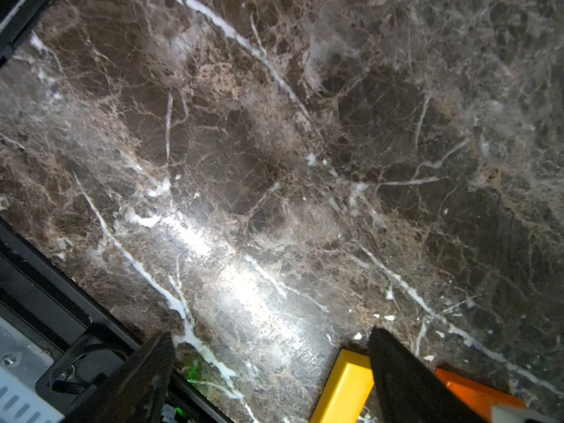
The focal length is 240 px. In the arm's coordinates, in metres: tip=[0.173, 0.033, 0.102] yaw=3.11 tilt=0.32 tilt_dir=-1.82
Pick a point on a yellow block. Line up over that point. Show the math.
Yellow block: pixel (349, 385)
Going straight down, the gripper lands at: (259, 254)
Gap right in the image ≈ 0.070 m
Gap up in the image ≈ -0.100 m
Image right, in the arm's axes = (cos(yaw), sin(yaw)) = (cos(3.11), sin(3.11)) = (-1.000, 0.032)
Image up, in the arm's axes = (-sin(yaw), cos(yaw)) = (-0.032, -1.000)
Move = gap right × image right + gap up × image up = 0.070 × (-1.000, 0.032) + (-0.100) × (-0.032, -1.000) = (-0.067, 0.102) m
New position = tip + move = (0.173, 0.033) + (-0.067, 0.102) = (0.106, 0.135) m
Length of the move = √((-0.067)² + 0.102²) = 0.122 m
Lined up before the move (within 0.02 m)? 0.122 ≥ 0.02, so no
